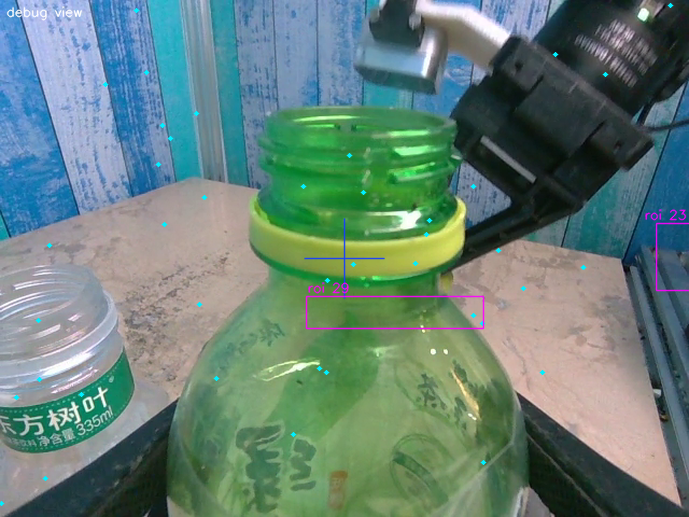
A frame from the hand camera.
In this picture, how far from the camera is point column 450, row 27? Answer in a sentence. I'd say 7.3 inches.
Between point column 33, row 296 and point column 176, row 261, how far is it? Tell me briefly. roughly 14.6 inches
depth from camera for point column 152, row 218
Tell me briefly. About 23.6 inches from the camera.
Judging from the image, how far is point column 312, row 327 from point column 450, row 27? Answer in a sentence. I get 6.7 inches.
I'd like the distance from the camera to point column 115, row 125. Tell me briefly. 25.4 inches from the camera.
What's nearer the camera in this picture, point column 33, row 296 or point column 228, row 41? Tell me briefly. Point column 33, row 296, I think.
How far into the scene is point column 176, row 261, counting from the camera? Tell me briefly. Around 19.2 inches.
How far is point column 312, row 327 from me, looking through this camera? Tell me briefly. 2.6 inches, roughly.
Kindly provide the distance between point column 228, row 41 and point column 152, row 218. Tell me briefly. 13.8 inches
